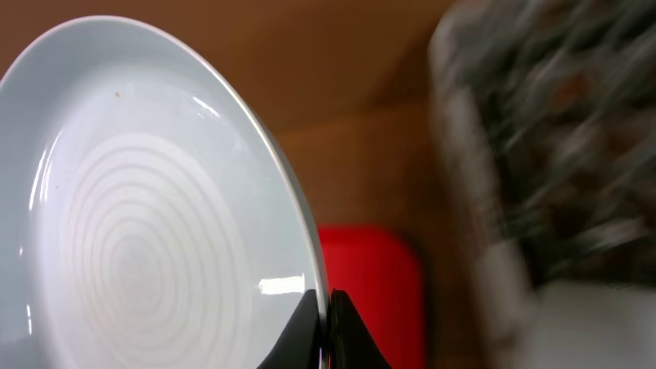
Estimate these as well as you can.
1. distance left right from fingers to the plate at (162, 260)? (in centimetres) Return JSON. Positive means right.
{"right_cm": -6.5}
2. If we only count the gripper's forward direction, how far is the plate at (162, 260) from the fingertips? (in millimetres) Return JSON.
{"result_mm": 36}
